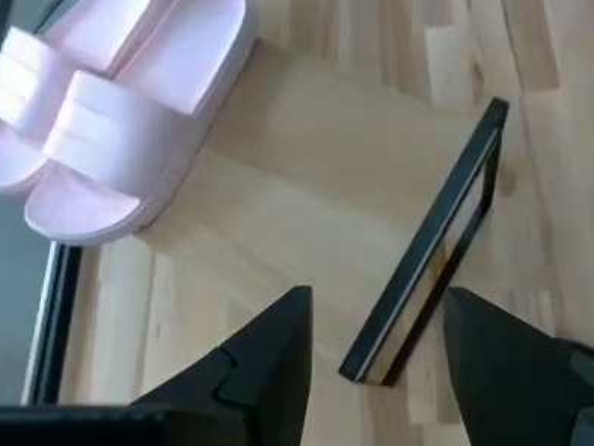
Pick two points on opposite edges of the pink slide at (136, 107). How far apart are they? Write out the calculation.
True size ≈ 10.1 cm
Edges: (74, 75), (201, 141)
Size in pixels = √((201 - 74)² + (141 - 75)²) = 143 px
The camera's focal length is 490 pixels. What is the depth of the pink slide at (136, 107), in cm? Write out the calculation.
Distance from the camera = focal length × true size / size in pixels = 490 × 10.1 / 143 = 34.6 cm
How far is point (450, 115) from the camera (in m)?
0.352
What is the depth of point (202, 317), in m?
0.503
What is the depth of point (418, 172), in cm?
34.1
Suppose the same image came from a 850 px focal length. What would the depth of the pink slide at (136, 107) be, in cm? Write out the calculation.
Distance from the camera = focal length × true size / size in pixels = 850 × 10.1 / 143 = 60.0 cm
